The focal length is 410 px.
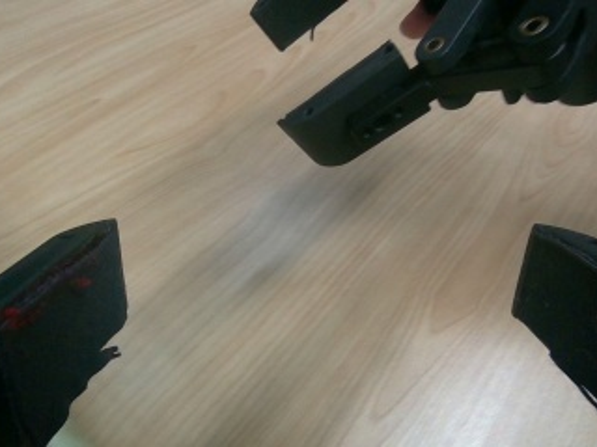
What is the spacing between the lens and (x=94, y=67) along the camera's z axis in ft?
1.05

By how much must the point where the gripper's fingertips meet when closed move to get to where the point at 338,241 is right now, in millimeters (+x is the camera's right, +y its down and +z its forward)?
(20, 3, 141)

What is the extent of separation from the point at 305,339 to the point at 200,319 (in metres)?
0.06

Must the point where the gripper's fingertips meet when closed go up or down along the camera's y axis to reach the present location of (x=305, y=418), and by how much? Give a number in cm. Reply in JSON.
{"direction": "down", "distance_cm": 8.7}

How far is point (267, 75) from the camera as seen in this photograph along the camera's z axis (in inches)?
13.27

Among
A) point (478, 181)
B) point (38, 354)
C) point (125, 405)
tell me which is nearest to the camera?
point (38, 354)

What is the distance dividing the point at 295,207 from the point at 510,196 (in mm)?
154

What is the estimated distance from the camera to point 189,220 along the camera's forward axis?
0.25m

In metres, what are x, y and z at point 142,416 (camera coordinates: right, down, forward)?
(-0.073, 0.091, 0.186)

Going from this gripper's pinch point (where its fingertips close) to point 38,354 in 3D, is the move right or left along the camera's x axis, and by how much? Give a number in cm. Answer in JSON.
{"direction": "left", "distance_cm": 4.3}

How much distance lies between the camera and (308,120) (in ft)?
0.40

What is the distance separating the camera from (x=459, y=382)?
0.21 m

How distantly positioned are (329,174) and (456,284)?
0.11m

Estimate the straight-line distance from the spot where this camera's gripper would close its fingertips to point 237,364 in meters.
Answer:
0.12

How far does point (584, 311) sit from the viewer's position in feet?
0.24

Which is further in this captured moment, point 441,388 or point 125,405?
point 441,388

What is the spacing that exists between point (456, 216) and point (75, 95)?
292 mm

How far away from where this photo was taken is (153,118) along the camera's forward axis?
0.30 m

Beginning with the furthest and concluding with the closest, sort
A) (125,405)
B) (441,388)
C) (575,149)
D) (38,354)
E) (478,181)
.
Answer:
(575,149)
(478,181)
(441,388)
(125,405)
(38,354)

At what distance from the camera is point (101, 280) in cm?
7.4

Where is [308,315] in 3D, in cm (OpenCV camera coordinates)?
(0.5, 5.1, 22.5)

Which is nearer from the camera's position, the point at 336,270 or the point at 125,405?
the point at 125,405

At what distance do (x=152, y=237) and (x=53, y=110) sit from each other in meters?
0.14

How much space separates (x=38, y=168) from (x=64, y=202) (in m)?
0.04

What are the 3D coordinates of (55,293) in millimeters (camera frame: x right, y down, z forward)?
(-38, 11, 62)

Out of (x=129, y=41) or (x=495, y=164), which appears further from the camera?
(x=129, y=41)

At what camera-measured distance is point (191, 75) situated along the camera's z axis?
1.076 feet
